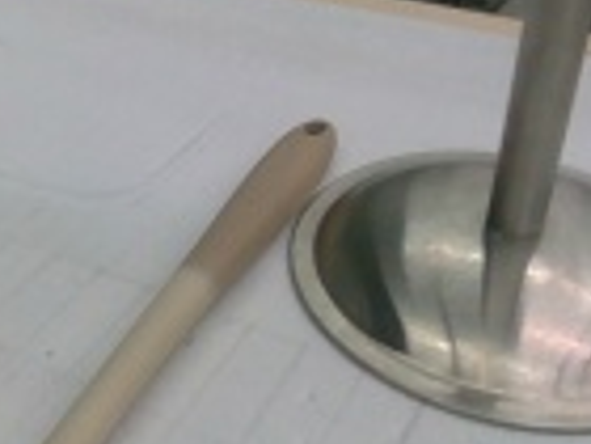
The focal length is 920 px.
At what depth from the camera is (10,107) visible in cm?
40.9

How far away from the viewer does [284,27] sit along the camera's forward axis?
0.492 m

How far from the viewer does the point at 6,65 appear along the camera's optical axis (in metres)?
0.444

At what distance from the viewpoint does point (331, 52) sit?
46.8cm

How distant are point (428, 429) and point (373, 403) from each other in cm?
1.7

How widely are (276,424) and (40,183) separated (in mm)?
152

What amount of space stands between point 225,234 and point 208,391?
0.062 m

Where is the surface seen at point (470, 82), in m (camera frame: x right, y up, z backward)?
(0.080, 0.066, -0.446)

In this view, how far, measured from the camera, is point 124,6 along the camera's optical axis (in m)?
0.508

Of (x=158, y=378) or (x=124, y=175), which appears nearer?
(x=158, y=378)

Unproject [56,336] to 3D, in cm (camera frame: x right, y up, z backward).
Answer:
(-7.7, -3.7, -28.9)

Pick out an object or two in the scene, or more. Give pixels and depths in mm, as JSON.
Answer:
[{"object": "handle", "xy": [187, 289], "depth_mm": 294}]

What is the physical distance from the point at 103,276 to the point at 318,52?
0.657 feet

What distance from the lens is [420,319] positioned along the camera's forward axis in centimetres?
29.9

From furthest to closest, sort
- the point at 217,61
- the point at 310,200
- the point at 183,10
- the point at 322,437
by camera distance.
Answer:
the point at 183,10
the point at 217,61
the point at 310,200
the point at 322,437

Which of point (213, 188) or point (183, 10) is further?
point (183, 10)

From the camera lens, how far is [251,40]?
0.477 metres

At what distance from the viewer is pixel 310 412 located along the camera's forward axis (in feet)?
0.887
